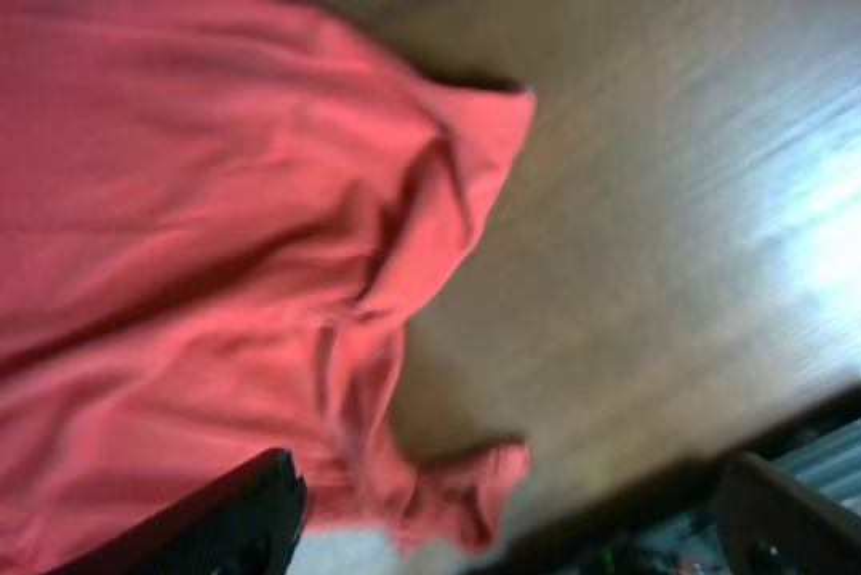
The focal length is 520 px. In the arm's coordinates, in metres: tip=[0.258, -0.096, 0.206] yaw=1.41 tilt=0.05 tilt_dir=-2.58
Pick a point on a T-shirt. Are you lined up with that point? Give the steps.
T-shirt: pixel (250, 178)
Spot straight below the gripper: (522, 204)
Gap right in the image ~ -0.152 m
Gap up in the image ~ 0.014 m
Image right, in the arm's axes = (cos(yaw), sin(yaw)) = (cos(1.41), sin(1.41)) = (0.160, 0.987)
Image up, in the arm's axes = (-sin(yaw), cos(yaw)) = (-0.987, 0.160)
Move = gap right * image right + gap up * image up = -0.152 * (0.160, 0.987) + 0.014 * (-0.987, 0.160) = (-0.038, -0.148) m
Goal = tip + move = (0.258, -0.096) + (-0.038, -0.148) = (0.220, -0.244) m
Distance to move = sqrt((-0.038)**2 + (-0.148)**2) = 0.153 m
Lined up (within 0.02 m)? 0.153 >= 0.02, so no
